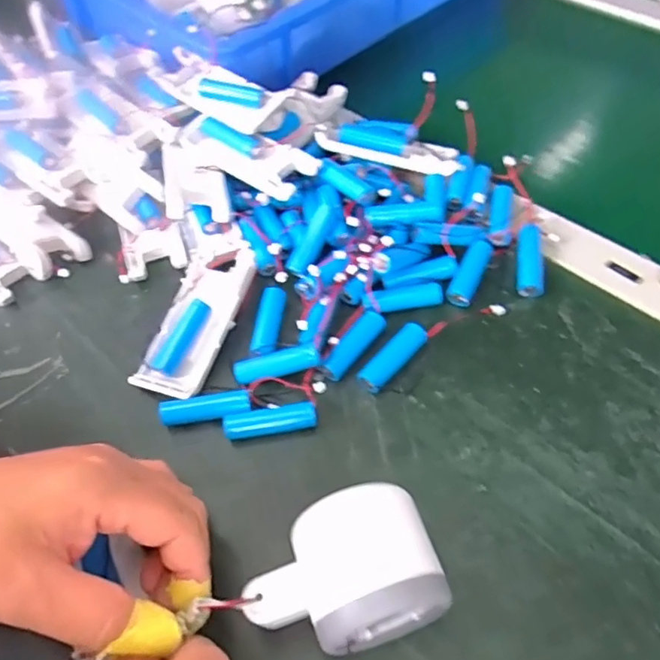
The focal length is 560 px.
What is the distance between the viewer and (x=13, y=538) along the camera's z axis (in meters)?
0.207

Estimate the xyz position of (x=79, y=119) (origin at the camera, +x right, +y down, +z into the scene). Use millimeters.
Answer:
(-193, -162, 446)

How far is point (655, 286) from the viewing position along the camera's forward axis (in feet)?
1.189

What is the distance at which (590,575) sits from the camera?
264 mm

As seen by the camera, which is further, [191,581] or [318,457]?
[318,457]

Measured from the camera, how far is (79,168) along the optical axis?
40.8 cm

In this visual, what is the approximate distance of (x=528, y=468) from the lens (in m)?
0.302

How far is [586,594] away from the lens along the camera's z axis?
25.9 cm

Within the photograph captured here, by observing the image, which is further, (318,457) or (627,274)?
(627,274)

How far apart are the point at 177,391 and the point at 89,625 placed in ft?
0.465

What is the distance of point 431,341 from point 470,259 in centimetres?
6.9

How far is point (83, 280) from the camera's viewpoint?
0.400 metres

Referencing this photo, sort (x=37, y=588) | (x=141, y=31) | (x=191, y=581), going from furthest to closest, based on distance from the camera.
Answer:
(x=141, y=31) → (x=191, y=581) → (x=37, y=588)

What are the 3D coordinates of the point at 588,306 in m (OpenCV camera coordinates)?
(0.168, -0.015, 0.359)

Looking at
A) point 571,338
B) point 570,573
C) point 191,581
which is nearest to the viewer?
point 191,581

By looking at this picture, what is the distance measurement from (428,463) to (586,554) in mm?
89

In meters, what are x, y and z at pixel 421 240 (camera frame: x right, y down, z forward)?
(0.062, -0.060, 0.377)

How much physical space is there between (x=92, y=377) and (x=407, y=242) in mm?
218

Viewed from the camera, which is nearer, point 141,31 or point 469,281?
point 469,281

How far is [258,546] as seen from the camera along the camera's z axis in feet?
0.923

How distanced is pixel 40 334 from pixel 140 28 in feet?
0.843

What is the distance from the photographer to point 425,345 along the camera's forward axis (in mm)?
349

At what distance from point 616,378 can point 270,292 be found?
0.219 m
